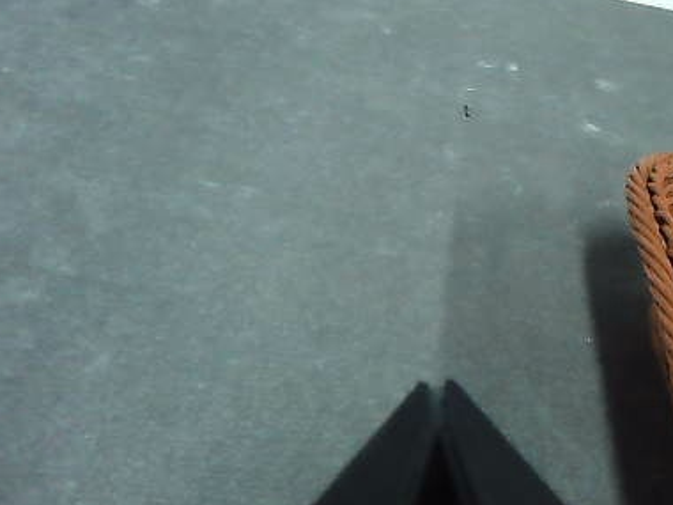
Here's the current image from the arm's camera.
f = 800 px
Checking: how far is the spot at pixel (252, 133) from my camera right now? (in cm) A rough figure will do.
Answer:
It's 43 centimeters away.
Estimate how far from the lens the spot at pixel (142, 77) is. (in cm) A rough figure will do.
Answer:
Maybe 46 centimeters.
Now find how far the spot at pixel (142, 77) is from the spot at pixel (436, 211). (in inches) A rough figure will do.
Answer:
Roughly 7 inches in a straight line.
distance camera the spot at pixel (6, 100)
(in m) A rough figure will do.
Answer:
0.42 meters or so.
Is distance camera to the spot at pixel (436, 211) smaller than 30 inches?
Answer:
yes
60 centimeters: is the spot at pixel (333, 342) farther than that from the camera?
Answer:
no
